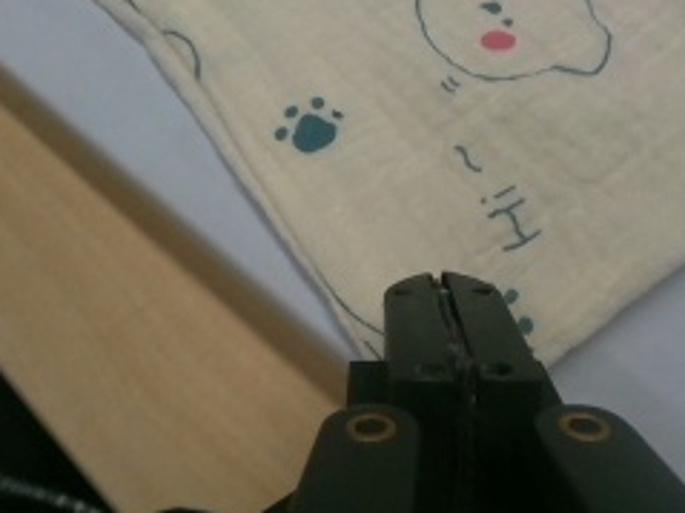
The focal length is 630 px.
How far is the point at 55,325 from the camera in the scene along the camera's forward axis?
159 millimetres

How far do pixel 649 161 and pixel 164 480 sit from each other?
128 mm

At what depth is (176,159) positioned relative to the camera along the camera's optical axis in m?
0.160

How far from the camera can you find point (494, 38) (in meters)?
0.166

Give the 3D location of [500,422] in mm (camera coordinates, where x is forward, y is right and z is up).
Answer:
(75, 19, -20)

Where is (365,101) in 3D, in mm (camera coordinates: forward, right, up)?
(163, 6, 40)

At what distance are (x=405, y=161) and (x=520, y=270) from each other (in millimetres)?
41

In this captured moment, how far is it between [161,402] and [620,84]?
135 mm

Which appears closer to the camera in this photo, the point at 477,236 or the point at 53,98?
the point at 477,236

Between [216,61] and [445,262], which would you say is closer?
[445,262]

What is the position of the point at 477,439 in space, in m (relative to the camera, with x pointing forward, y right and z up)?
(0.075, 0.017, -0.023)

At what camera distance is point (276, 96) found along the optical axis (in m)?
0.167

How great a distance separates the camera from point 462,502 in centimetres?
7.8

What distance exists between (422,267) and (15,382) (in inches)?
4.02

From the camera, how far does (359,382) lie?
0.084 meters

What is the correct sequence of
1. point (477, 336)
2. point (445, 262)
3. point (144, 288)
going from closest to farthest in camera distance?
point (477, 336) < point (445, 262) < point (144, 288)

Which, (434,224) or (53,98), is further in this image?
(53,98)

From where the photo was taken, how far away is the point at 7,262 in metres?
0.170

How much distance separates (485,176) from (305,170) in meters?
0.042

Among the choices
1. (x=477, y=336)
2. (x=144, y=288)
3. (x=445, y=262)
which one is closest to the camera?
(x=477, y=336)

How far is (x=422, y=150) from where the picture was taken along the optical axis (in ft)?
0.488

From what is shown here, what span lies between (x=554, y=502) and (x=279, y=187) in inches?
4.06

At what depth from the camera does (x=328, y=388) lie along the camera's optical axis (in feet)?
0.461
